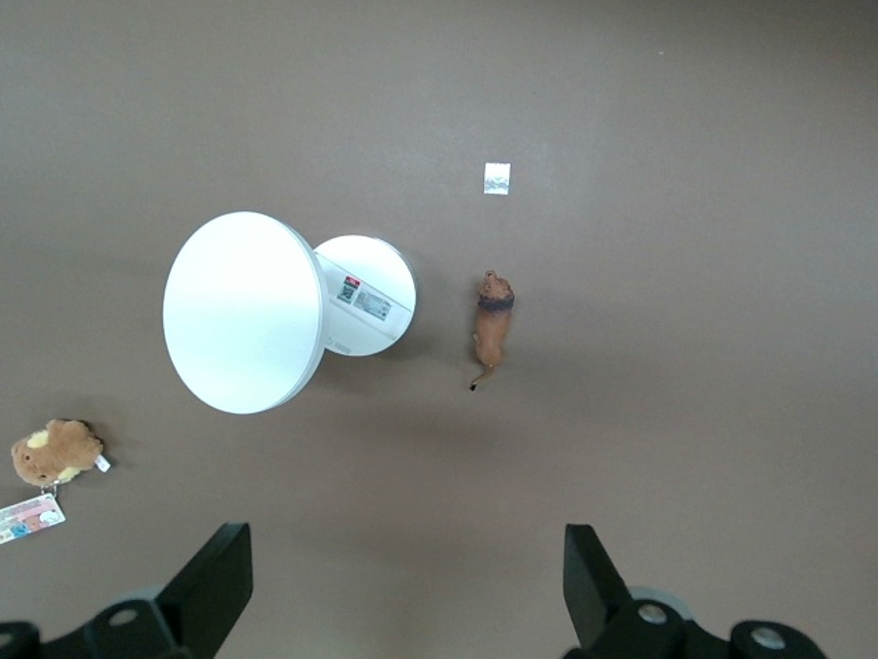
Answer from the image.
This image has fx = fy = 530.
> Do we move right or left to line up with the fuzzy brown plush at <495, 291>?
right
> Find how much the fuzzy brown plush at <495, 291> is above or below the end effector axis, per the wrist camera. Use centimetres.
up by 7.4 centimeters
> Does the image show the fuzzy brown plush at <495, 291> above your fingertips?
yes
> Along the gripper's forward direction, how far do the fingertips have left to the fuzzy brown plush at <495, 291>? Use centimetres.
around 32.0 centimeters
